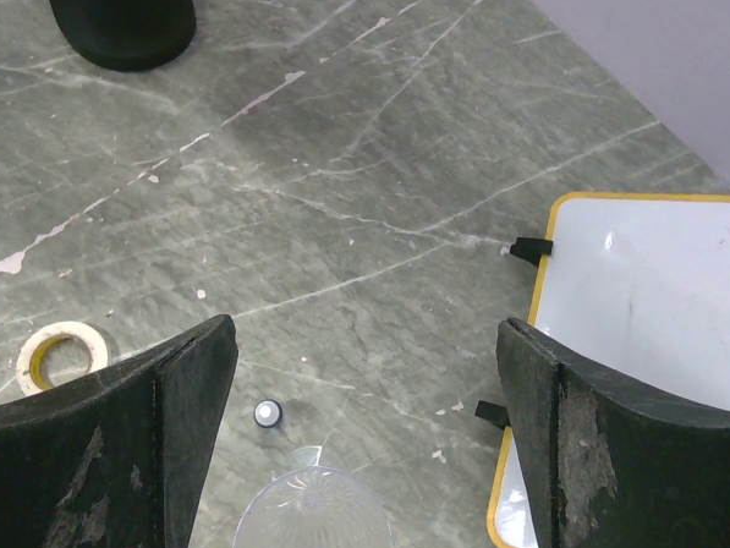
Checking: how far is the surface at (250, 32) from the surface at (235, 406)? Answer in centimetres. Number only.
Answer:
35.6
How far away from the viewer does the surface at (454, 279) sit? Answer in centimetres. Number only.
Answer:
42.3
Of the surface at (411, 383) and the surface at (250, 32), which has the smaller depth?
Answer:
surface at (411, 383)
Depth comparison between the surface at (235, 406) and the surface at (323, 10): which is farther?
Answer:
surface at (323, 10)
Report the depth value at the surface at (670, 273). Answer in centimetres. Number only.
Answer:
35.8
